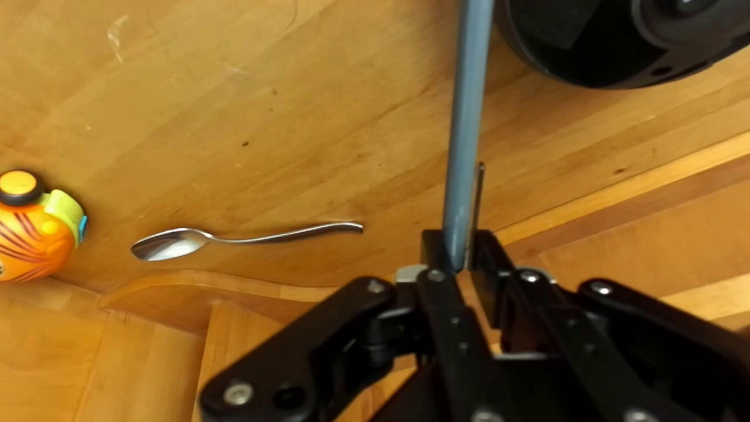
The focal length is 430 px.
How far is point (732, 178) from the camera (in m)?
0.362
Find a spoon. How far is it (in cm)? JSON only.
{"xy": [167, 245], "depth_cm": 39.7}
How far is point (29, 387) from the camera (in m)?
0.403
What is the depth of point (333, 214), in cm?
39.8
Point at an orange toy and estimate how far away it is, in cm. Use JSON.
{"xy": [43, 218], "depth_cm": 32.4}
